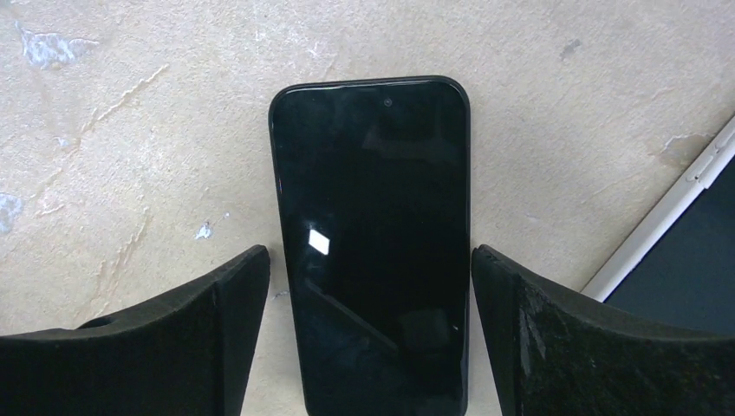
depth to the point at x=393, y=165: 14.1 cm.
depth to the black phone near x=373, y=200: 14.4 cm.
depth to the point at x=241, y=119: 14.3 cm.
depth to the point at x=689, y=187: 13.3 cm.
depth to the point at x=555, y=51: 13.3 cm.
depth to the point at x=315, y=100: 13.6 cm.
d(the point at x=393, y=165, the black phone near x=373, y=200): 1.6 cm.
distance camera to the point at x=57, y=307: 16.5 cm.
